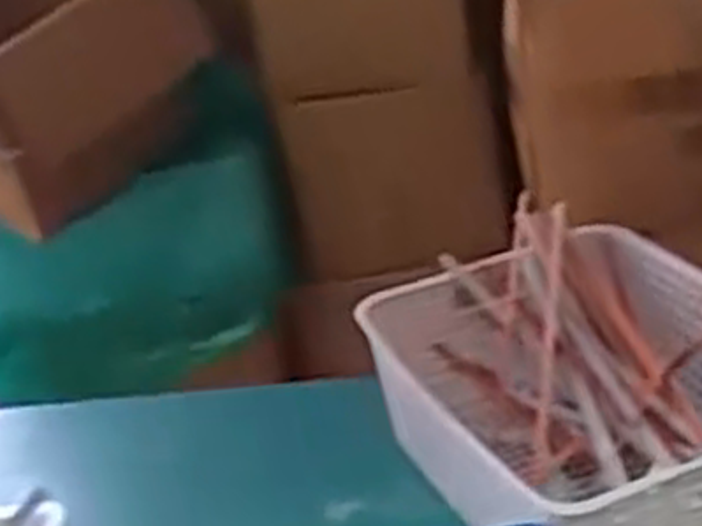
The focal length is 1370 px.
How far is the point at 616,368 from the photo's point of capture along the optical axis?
1.077 m

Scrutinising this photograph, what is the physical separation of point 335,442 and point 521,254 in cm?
22.9

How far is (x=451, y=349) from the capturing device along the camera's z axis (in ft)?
3.836

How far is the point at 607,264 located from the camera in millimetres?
1174

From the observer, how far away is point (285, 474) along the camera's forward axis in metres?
1.202

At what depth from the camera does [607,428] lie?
3.300 feet

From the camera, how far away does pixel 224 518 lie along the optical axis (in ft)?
3.964

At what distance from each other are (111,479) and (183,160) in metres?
0.903

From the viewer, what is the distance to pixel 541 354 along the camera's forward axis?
3.613ft

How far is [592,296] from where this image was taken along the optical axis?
1.146 meters

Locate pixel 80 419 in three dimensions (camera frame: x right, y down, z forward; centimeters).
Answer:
(-25.0, 14.5, 128.5)

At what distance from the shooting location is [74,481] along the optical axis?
49.65 inches

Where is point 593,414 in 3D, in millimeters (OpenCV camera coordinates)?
(184, 115, 1023)

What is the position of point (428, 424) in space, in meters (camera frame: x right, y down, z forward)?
(0.063, 0.132, 1.112)

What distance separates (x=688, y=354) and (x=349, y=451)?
311 millimetres
